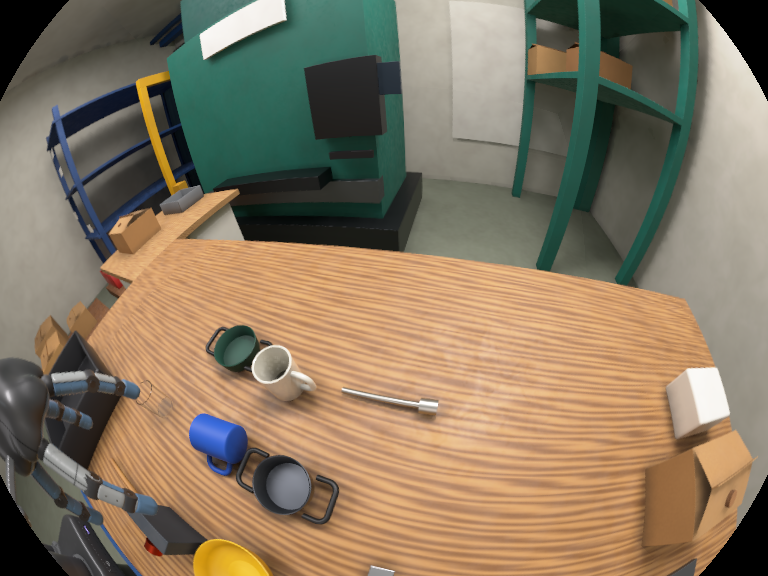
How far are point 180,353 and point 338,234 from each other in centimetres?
151.2

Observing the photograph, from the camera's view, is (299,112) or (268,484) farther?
(299,112)

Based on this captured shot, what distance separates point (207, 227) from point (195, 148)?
47.10 inches

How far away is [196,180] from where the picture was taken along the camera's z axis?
10.881 feet

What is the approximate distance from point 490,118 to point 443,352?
3074mm

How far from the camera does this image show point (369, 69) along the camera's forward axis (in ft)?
3.456

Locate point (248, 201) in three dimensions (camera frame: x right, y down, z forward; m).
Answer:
(-1.214, -0.775, 1.998)

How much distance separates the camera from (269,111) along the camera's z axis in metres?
1.417

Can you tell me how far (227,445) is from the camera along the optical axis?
0.991ft

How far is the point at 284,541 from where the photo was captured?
0.782 ft

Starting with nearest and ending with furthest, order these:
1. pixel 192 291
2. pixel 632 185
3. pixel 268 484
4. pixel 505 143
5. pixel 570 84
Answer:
1. pixel 268 484
2. pixel 192 291
3. pixel 570 84
4. pixel 632 185
5. pixel 505 143

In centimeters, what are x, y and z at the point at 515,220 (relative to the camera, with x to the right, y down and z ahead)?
(134.9, -69.2, 234.3)

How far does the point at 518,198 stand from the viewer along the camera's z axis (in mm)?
2725

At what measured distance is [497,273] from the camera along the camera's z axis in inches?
24.97

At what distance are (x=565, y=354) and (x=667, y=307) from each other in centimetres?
54.2

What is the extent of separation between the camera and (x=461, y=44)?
1841 mm

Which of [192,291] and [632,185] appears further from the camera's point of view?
[632,185]

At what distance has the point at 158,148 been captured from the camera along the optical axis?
1.484 metres

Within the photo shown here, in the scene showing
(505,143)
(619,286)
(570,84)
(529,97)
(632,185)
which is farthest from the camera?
(505,143)

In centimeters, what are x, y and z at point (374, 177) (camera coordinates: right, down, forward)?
(-6.5, -75.6, 165.1)

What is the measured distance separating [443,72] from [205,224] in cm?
288.0

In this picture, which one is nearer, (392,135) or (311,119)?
(311,119)

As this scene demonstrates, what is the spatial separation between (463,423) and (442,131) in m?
3.229
